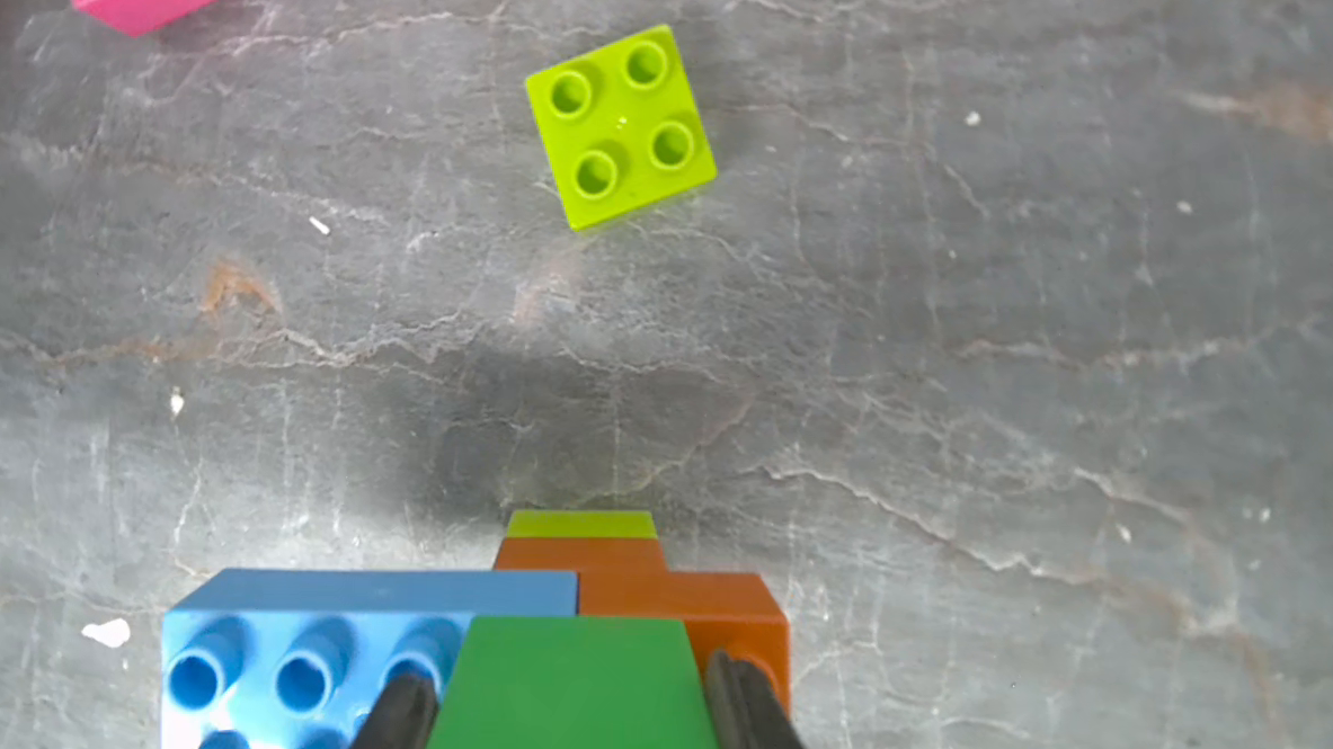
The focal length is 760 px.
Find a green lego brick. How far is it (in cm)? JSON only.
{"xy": [614, 103], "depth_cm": 15.6}
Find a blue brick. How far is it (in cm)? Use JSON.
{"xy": [284, 648], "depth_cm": 11.5}
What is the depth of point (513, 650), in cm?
9.9
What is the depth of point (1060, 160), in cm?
16.5
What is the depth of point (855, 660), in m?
0.17
